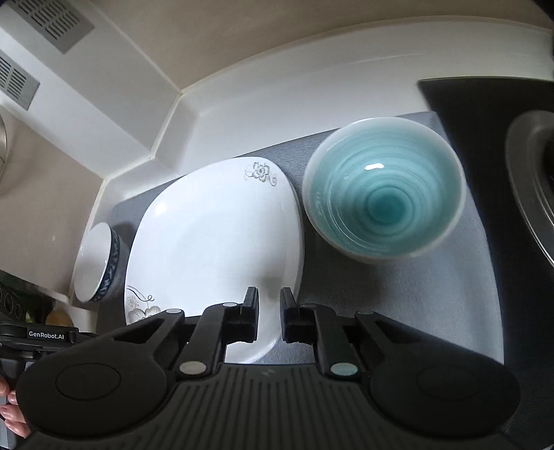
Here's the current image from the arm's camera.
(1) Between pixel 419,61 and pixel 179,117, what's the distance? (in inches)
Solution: Approximately 14.8 in.
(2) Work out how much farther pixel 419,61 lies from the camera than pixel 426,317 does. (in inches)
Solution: 3.6 in, approximately.
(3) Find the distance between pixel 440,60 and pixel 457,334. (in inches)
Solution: It's about 13.0 in.
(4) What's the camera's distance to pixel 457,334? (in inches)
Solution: Looks like 5.5 in.
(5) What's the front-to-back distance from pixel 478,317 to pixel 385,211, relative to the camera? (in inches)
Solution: The gap is 2.6 in.
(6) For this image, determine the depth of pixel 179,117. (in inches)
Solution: Roughly 15.0 in.
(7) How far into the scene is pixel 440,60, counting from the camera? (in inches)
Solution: About 9.1 in.
